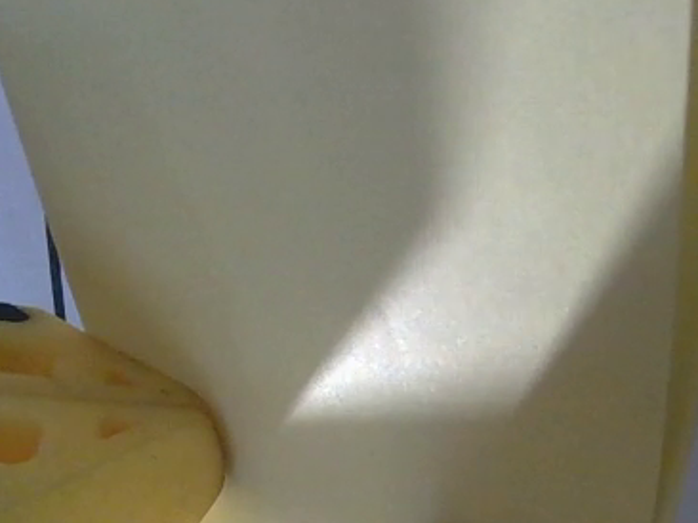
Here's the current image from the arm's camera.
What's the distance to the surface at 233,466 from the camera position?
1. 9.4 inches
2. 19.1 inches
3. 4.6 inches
3
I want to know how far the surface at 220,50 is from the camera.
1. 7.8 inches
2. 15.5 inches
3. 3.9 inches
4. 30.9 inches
3
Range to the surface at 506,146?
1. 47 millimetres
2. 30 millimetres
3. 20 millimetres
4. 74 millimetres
4
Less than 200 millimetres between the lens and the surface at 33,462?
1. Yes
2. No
1
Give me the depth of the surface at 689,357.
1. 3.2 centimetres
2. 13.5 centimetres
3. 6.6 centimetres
3
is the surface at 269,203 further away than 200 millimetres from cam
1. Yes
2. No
2
